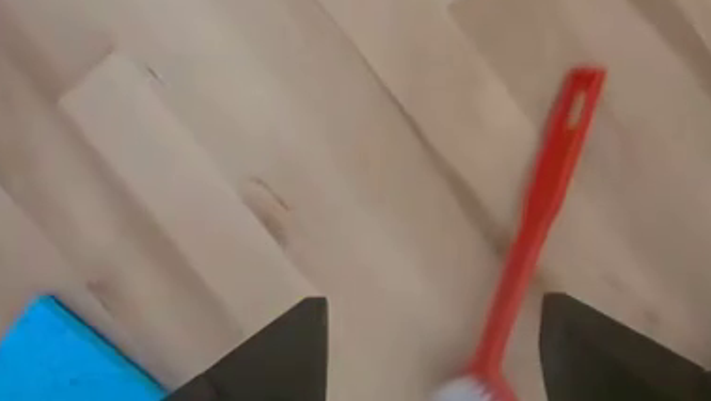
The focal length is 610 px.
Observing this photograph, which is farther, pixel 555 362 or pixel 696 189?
pixel 696 189

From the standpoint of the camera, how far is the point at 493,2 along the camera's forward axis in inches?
11.82

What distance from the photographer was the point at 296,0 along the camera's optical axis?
0.995ft

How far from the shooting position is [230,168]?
1.023 ft

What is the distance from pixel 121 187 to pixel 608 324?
0.274 meters

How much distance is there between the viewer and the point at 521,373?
12.48 inches

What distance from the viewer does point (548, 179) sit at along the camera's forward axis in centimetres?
29.5

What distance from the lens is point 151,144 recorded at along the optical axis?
312mm

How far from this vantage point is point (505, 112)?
305mm

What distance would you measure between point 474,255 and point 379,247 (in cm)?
5.0

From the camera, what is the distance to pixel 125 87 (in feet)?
1.017

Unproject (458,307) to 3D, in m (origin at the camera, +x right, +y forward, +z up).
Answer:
(0.054, 0.315, -0.056)

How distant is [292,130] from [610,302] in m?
0.187

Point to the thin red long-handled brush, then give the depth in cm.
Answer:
(523,273), 29.3 cm

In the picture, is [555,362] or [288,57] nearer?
[555,362]

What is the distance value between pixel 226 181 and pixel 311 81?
0.217 feet

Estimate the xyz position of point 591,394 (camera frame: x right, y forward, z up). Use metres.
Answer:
(0.033, 0.082, -0.027)
